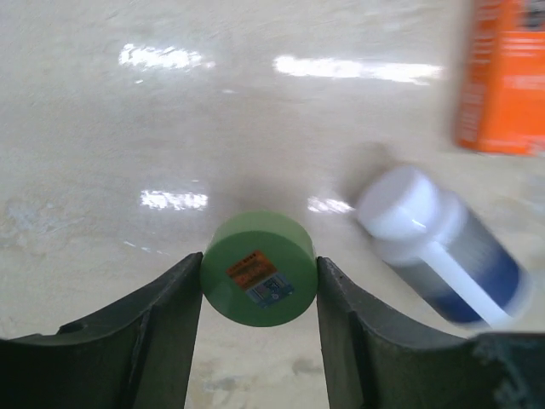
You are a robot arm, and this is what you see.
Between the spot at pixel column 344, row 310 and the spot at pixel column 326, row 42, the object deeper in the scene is the spot at pixel column 326, row 42.
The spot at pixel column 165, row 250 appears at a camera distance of 7.9 inches.
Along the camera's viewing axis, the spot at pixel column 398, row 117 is 7.1 inches out.
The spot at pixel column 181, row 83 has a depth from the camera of 6.8 inches.
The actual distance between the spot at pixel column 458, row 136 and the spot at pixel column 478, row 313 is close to 3.7 inches.
